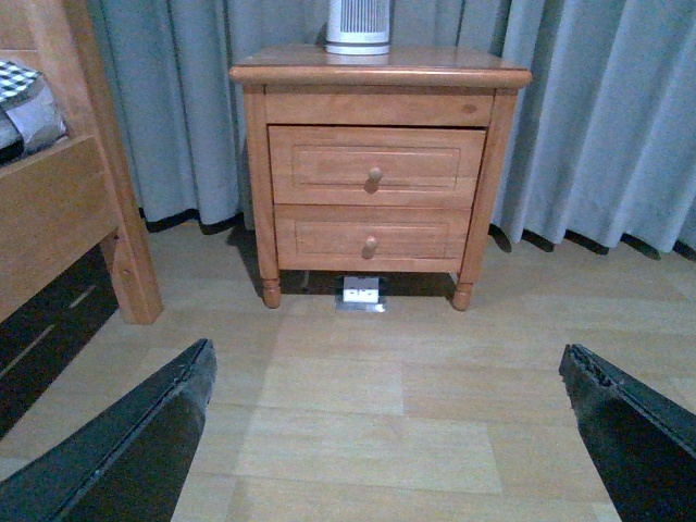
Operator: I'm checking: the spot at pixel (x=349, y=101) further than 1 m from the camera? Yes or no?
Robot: No.
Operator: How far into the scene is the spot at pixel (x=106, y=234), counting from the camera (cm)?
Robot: About 72.7 cm.
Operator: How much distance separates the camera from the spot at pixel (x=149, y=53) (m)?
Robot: About 0.964 m.
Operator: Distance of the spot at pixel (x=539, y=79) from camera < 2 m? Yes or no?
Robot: Yes.
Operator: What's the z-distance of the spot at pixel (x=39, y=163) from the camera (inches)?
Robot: About 23.3 in.
